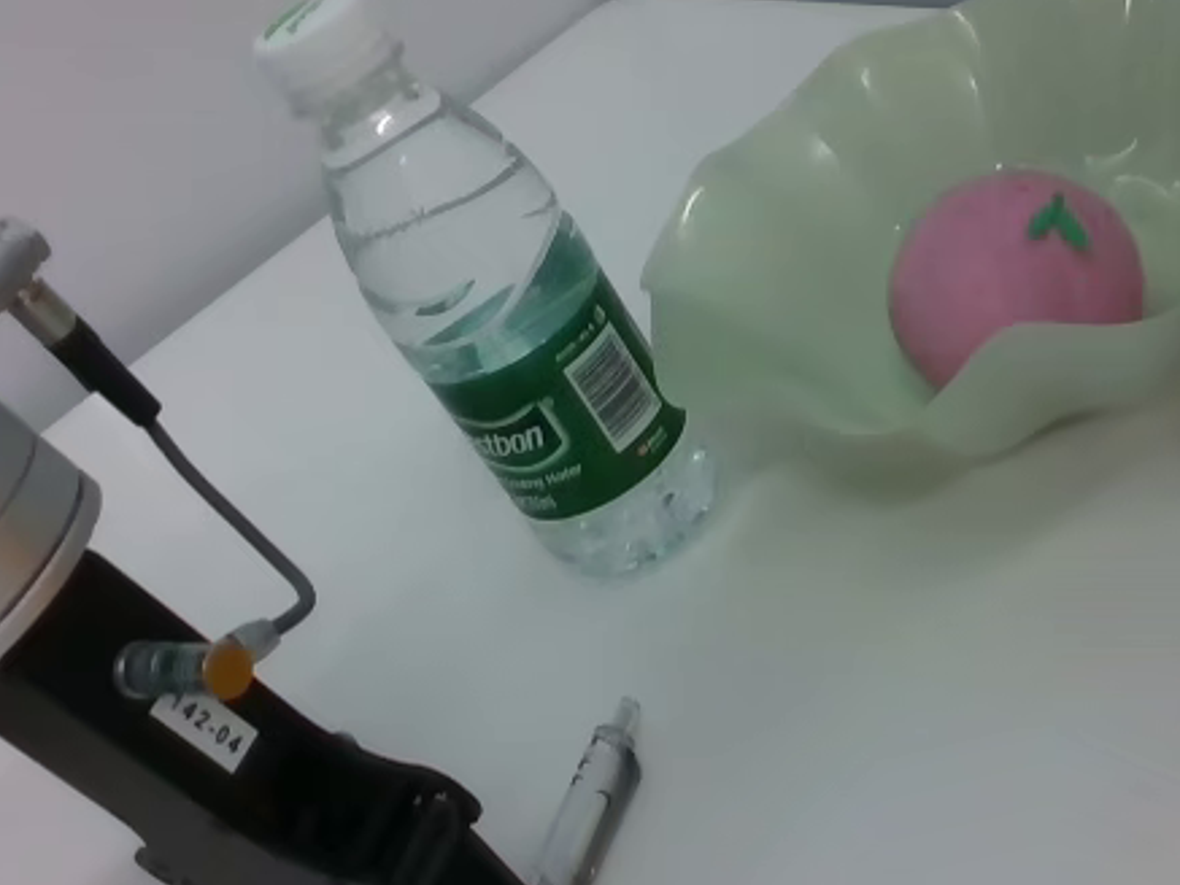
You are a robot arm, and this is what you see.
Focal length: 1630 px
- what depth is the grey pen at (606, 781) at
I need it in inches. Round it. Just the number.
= 16
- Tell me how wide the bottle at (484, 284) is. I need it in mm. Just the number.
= 58
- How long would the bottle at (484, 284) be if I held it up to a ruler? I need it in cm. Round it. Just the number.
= 18
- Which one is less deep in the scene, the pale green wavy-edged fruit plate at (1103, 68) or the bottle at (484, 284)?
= bottle
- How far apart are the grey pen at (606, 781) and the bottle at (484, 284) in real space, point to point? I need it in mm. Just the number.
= 131
